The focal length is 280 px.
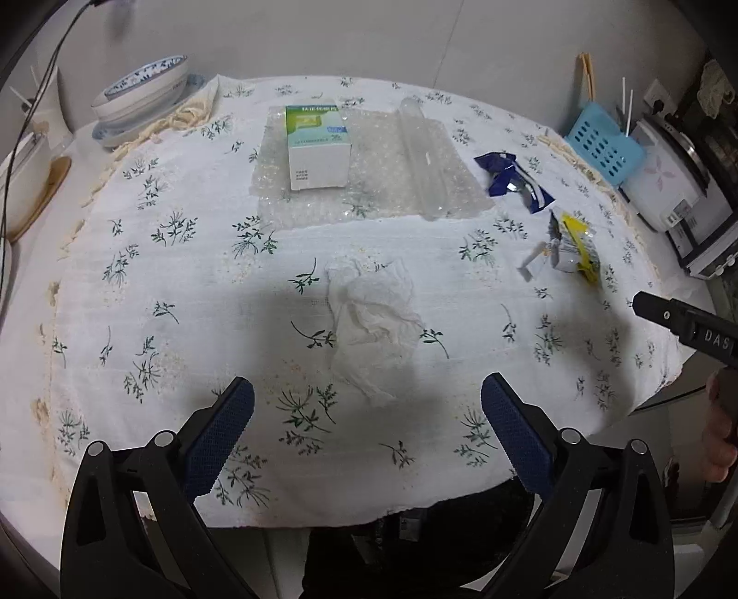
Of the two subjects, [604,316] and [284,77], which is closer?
[604,316]

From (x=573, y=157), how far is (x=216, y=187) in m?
0.588

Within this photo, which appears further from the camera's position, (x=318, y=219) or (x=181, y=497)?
(x=318, y=219)

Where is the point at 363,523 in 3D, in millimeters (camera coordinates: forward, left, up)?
(138, 2, -137)

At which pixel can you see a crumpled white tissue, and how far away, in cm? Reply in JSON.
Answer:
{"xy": [374, 318], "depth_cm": 19.4}

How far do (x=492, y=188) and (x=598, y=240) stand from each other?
0.653 feet

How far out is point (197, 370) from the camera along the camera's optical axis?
0.158m

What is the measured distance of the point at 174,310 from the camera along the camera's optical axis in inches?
6.73

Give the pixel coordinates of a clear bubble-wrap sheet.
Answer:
[397, 184]

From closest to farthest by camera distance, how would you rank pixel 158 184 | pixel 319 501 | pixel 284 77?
pixel 319 501, pixel 158 184, pixel 284 77

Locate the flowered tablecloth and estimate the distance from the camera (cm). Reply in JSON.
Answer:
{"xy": [185, 286], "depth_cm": 18.0}

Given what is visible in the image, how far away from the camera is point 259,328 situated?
0.178m

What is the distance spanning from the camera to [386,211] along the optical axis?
23.8 centimetres

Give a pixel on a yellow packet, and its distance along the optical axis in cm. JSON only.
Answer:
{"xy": [574, 251], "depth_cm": 24.0}

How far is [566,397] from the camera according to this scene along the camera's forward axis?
0.190 metres

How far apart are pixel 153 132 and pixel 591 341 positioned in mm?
549

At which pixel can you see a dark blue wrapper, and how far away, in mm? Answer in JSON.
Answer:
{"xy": [514, 180], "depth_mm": 282}

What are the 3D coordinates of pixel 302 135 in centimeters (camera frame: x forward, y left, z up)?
(18.9, 4.9, 13.0)

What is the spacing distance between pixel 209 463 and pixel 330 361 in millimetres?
114

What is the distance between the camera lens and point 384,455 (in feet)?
0.515

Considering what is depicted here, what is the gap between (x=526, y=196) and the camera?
0.291m

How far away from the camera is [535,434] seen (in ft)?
0.219

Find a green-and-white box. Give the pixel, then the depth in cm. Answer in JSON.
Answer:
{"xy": [317, 147], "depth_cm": 18.7}
